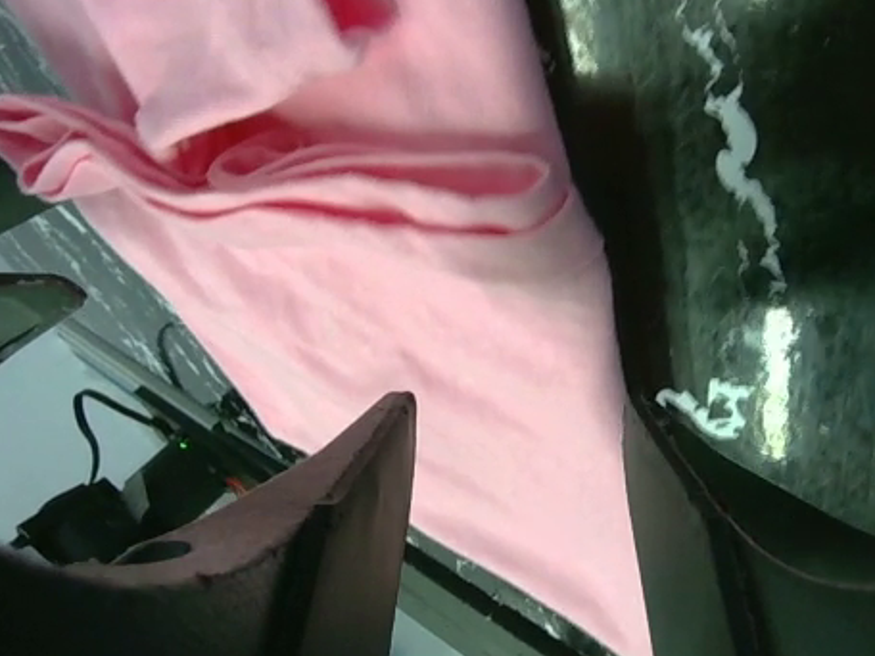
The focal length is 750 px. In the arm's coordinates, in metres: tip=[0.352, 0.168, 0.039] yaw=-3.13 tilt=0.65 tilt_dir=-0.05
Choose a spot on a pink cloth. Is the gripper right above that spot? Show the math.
Pink cloth: pixel (311, 139)
Spot straight below the gripper: (571, 346)
Offset right in the image: about -0.068 m
Offset up in the image: about 0.027 m
Image right, in the arm's axes = (cos(yaw), sin(yaw)) = (cos(-3.13), sin(-3.13)) = (-1.000, -0.012)
Image up, in the arm's axes = (-sin(yaw), cos(yaw)) = (0.012, -1.000)
Move = offset right * image right + offset up * image up = -0.068 * (-1.000, -0.012) + 0.027 * (0.012, -1.000) = (0.068, -0.026) m
New position = tip + move = (0.352, 0.168) + (0.068, -0.026) = (0.420, 0.142) m
Length of the move = sqrt(0.068^2 + (-0.026)^2) = 0.073 m
Lined up (within 0.02 m)? 0.073 >= 0.02, so no
